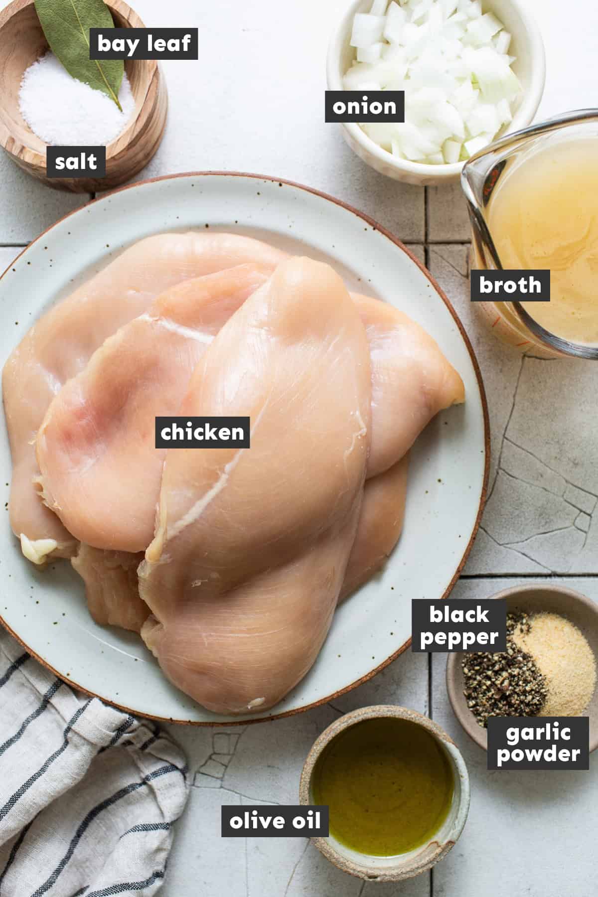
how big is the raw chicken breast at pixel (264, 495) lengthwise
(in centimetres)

20.8 centimetres

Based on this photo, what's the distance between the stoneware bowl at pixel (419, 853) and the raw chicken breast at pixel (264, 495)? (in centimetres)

19.6 centimetres

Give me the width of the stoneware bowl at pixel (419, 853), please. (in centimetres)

8.0 centimetres

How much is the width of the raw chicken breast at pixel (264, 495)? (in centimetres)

9.0 centimetres

